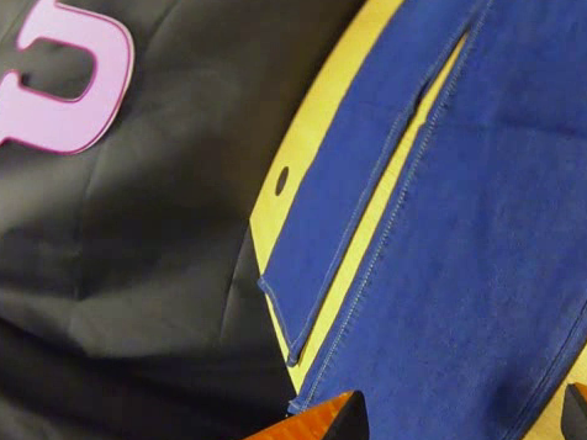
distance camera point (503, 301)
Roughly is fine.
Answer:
The camera is separated from point (503, 301) by 18 centimeters.
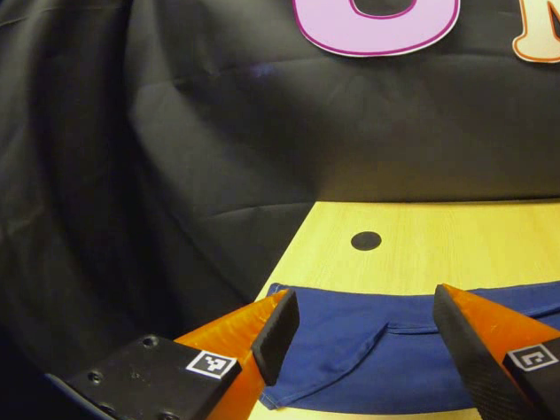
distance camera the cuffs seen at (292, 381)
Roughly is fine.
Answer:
The camera is separated from the cuffs seen at (292, 381) by 27 centimeters.
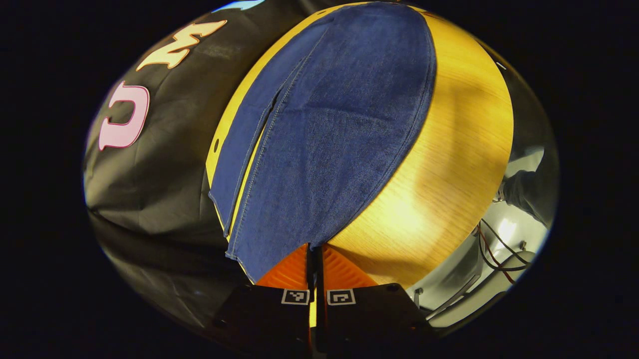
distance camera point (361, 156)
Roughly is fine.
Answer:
The camera is separated from point (361, 156) by 13 centimeters.
